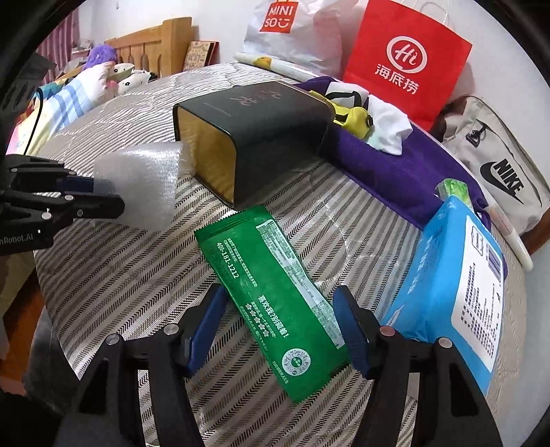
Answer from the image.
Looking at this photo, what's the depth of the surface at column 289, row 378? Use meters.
0.099
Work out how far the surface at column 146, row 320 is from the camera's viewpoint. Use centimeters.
10.1
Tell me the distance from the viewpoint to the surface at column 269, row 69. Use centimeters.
37.0
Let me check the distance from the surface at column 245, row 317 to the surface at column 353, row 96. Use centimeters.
28.7
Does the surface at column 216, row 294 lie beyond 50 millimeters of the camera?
yes
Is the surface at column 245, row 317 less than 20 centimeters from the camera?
yes
